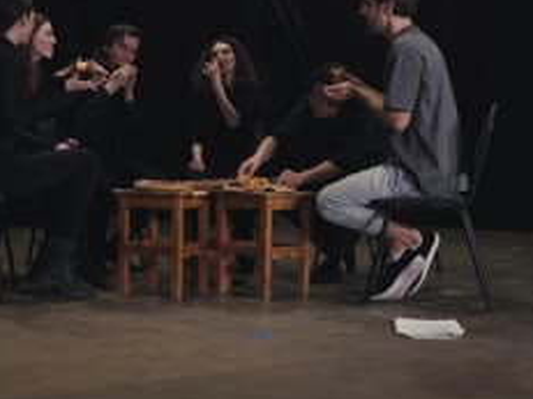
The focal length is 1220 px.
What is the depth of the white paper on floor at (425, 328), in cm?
394.3
